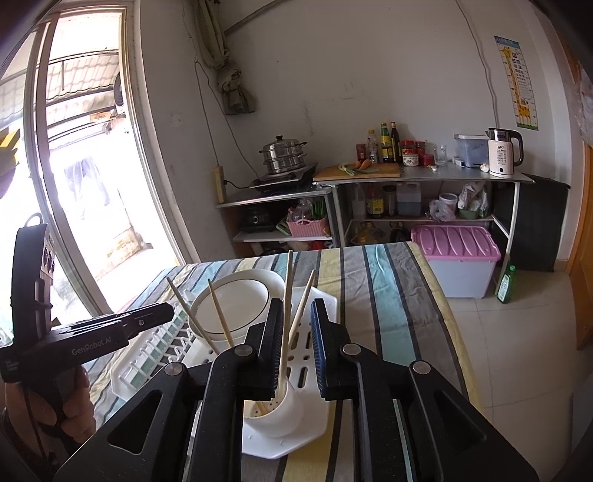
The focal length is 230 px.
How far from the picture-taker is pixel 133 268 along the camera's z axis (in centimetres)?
269.8

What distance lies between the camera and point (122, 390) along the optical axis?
244mm

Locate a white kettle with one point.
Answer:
(502, 152)

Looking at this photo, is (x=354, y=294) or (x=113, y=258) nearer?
(x=354, y=294)

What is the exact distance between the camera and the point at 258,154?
5.257 feet

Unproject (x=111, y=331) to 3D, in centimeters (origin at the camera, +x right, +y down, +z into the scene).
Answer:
(-11.9, 5.4, 10.5)

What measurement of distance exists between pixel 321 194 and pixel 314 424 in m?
1.015

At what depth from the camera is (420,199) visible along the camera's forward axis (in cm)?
120.0

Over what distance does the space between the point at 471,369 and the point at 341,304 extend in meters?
0.237

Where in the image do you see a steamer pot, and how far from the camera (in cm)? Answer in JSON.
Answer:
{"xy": [284, 154], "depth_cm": 123.8}

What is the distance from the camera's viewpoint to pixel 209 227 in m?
1.339

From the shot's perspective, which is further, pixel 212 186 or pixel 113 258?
pixel 113 258

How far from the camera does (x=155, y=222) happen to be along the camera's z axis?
121.2 centimetres

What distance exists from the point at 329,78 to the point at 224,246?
1.321 m

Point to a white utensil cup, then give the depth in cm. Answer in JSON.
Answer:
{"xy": [272, 412], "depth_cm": 16.4}

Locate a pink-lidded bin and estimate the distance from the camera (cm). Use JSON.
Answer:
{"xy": [456, 245], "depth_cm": 102.1}

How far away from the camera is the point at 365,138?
128.4 centimetres

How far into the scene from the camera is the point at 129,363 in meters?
0.305

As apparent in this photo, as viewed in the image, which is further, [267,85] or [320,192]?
[267,85]

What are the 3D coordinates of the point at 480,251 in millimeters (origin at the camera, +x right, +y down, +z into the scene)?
(978, 15, 911)

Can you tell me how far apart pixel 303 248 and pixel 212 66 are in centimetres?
149.3
